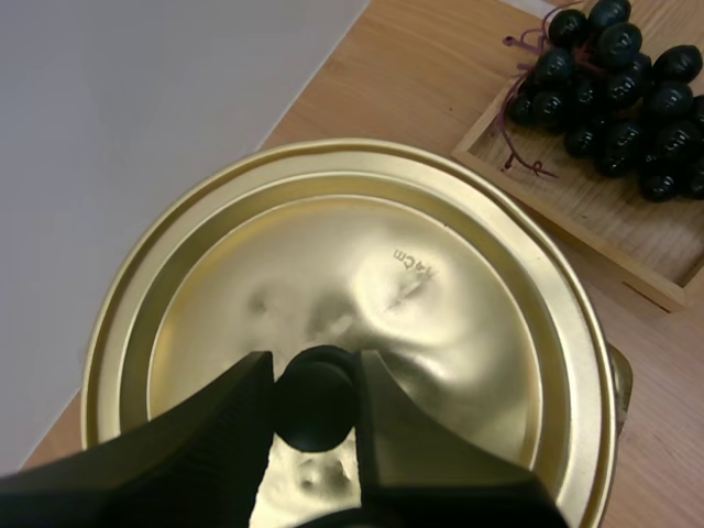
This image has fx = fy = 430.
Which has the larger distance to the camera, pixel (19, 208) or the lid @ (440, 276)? pixel (19, 208)
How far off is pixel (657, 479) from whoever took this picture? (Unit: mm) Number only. 236
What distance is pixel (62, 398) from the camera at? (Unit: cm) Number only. 37
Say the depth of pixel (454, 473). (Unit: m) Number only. 0.06
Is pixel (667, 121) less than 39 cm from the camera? yes
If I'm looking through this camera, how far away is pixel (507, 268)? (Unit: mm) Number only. 134
